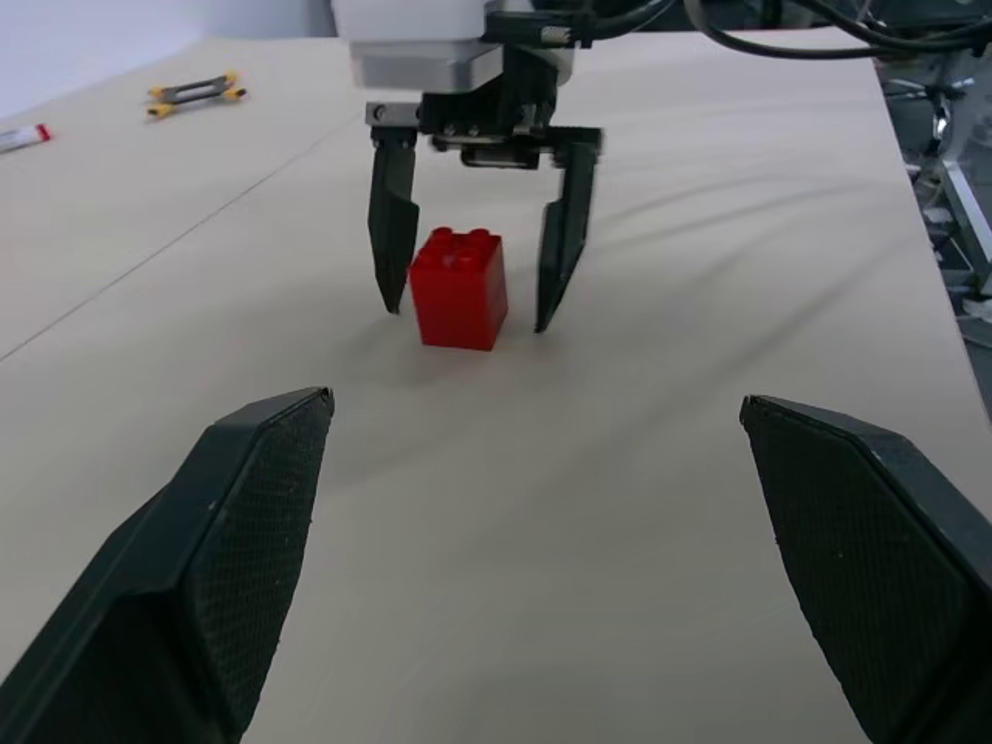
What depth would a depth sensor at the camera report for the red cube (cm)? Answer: 24.9 centimeters
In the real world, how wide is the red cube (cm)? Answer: 4.1 centimeters
